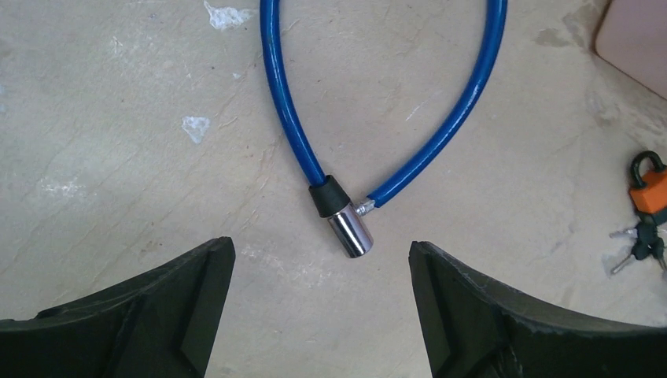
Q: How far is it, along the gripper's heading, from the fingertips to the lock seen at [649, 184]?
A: 5.3 in
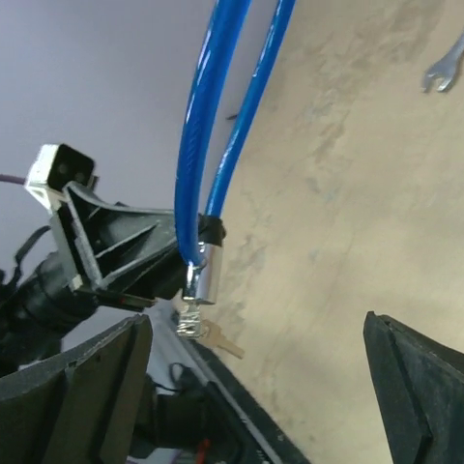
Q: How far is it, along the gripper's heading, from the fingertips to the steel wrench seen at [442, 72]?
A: 11.7 in
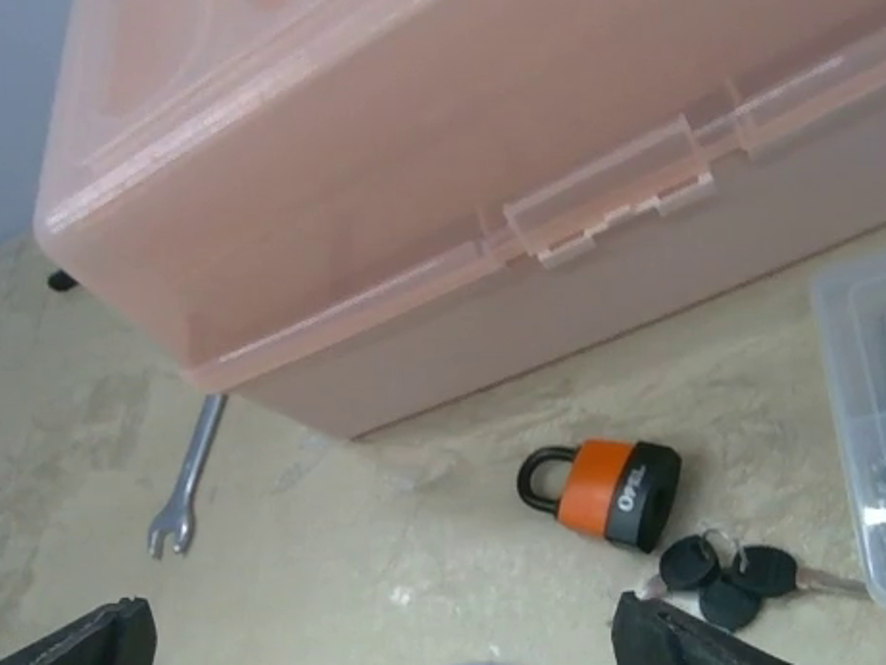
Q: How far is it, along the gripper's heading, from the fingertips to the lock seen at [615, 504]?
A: 5.4 in
